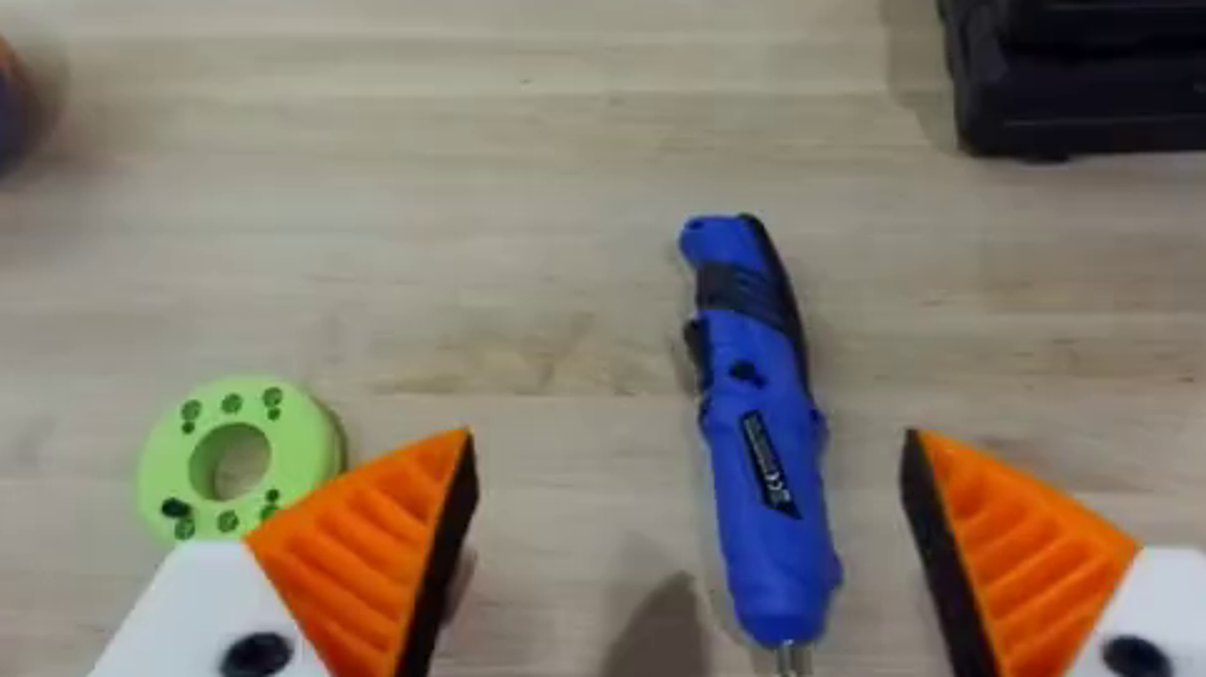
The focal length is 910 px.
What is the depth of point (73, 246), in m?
0.486
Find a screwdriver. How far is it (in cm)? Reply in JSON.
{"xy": [755, 445], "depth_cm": 38.7}
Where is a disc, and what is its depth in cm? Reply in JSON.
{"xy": [233, 453], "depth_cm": 43.6}
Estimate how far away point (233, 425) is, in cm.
42.4
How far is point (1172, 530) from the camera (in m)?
0.410
